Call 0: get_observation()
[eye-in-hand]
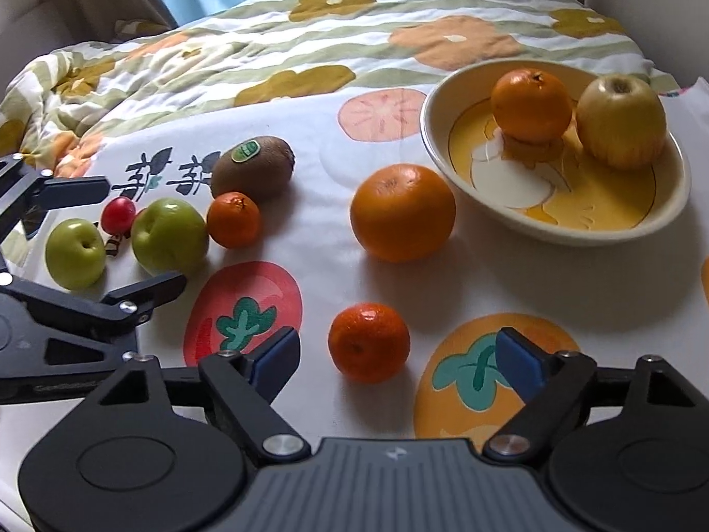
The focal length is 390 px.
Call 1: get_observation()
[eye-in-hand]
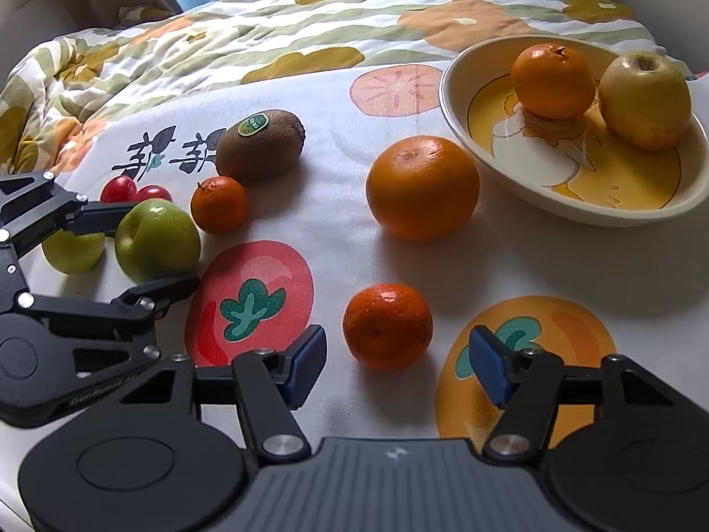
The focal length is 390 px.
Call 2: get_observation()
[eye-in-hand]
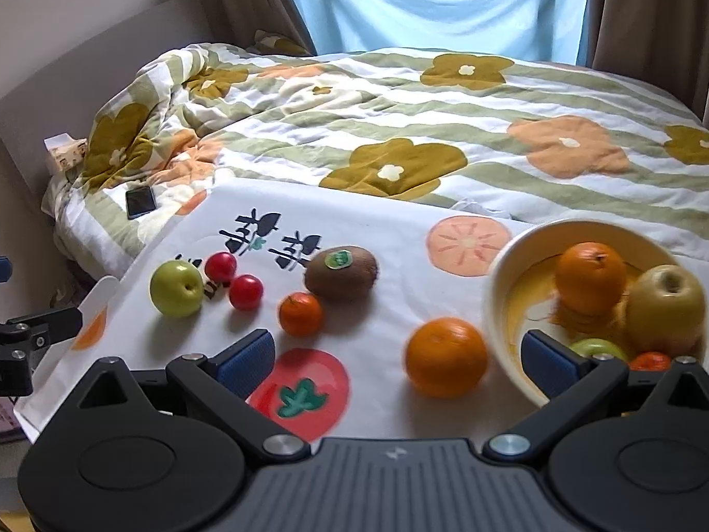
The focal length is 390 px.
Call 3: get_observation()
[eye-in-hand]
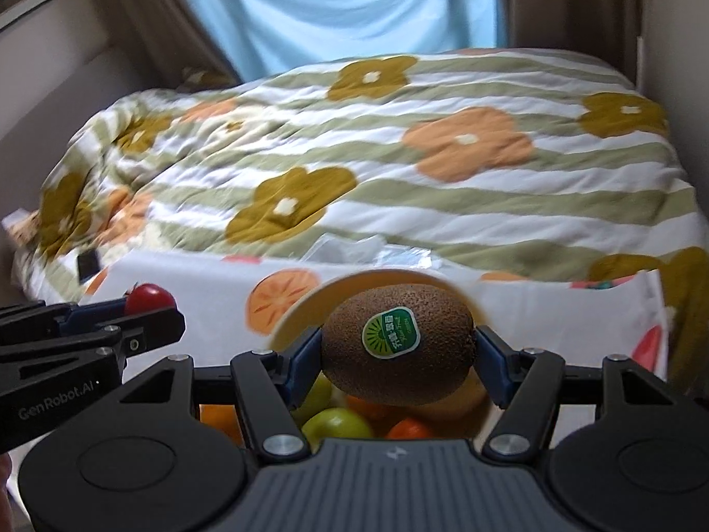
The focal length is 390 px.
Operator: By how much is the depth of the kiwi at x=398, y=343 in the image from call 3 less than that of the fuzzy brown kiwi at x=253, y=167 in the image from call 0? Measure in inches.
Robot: 5.0
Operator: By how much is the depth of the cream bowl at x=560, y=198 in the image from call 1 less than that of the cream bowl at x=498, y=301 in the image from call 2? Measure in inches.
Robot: 4.4
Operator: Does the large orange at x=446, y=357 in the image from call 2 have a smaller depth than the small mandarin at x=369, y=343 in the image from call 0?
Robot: No
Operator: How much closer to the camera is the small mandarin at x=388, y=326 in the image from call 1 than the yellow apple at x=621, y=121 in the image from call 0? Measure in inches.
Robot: 3.1
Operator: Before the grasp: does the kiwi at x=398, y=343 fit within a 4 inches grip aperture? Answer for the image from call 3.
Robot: Yes
